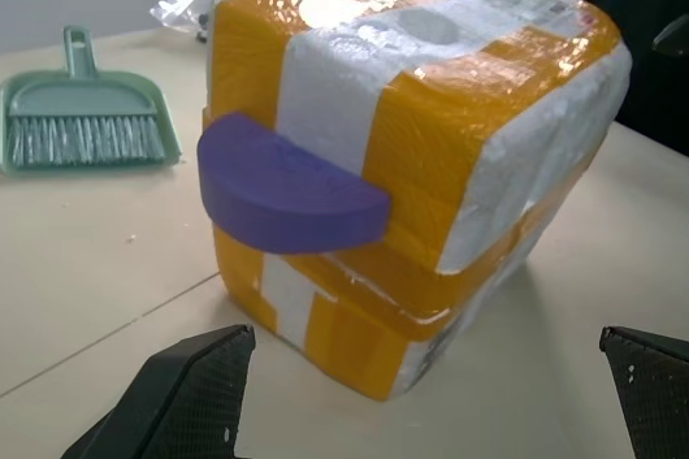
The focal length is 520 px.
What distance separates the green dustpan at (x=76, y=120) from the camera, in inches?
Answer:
16.4
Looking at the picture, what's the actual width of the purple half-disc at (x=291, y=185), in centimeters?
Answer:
4.7
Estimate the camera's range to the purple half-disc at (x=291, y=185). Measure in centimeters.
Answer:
20.7
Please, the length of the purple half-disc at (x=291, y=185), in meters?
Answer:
0.078
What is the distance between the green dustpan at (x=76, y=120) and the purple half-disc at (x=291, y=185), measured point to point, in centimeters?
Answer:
31.7
